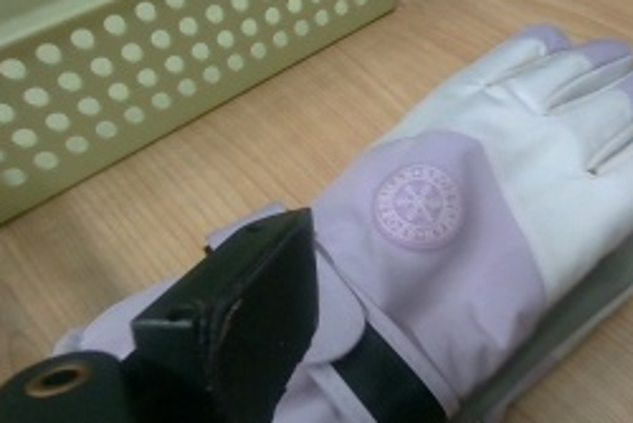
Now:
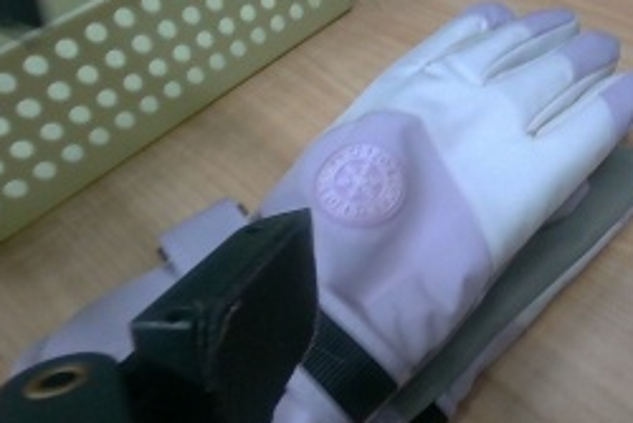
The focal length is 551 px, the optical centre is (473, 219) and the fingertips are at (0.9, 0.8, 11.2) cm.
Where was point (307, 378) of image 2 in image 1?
[359, 403]
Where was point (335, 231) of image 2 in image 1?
[393, 253]
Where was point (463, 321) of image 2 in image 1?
[510, 356]
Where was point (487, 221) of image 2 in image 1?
[543, 258]
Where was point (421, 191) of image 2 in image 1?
[477, 218]
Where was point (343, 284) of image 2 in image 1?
[396, 308]
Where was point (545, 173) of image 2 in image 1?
[604, 214]
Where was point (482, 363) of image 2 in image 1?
[515, 394]
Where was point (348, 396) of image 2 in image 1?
out of view
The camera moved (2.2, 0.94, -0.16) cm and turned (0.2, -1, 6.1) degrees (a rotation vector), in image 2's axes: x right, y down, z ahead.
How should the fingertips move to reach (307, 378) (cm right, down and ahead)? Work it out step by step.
Same point in image 1: (359, 403)
Lens distortion: small
With the camera's turn undone = (359, 403) rotated by (-0.2, 1, -6.1) degrees = (389, 415)
Shift in x = 389 - 307 = 82 px
Pixels from centre = 389 - 473 = -84 px
Depth = (focal length * move right - pixels from centre * move ahead) / shift = (551 * 2.2 - (-84) * (-0.16)) / 82 = (1212.2 - 13.44) / 82 = 1198.76 / 82 = 14.6 cm
Right of the camera = (x - centre x) * depth / focal length = (307 - 473) * 14.6 / 551 = -4.4 cm
Down from the camera = (y - centre y) * depth / focal length = (378 - 219) * 14.6 / 551 = 4.2 cm
Offset = (right, down, depth) - fingertips = (-4.4, 4.2, 14.6) - (0.9, 0.8, 11.2) = (-5.3, 3.4, 3.4) cm
Is that point where the fingertips would close? no
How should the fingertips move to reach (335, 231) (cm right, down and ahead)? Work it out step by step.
Same point in image 1: (393, 253)
Lens distortion: small
With the camera's turn undone = (393, 253) rotated by (-0.2, 1, -6.1) degrees = (407, 263)
Shift in x = 407 - 335 = 72 px
Pixels from centre = 407 - 473 = -66 px
Depth = (focal length * move right - pixels from centre * move ahead) / shift = (551 * 2.2 - (-66) * (-0.16)) / 72 = (1212.2 - 10.56) / 72 = 1201.64 / 72 = 16.7 cm
Right of the camera = (x - centre x) * depth / focal length = (335 - 473) * 16.7 / 551 = -4.2 cm
Down from the camera = (y - centre y) * depth / focal length = (231 - 219) * 16.7 / 551 = 0.4 cm
Offset = (right, down, depth) - fingertips = (-4.2, 0.4, 16.7) - (0.9, 0.8, 11.2) = (-5.1, -0.4, 5.5) cm
Is that point where the fingertips would close? no
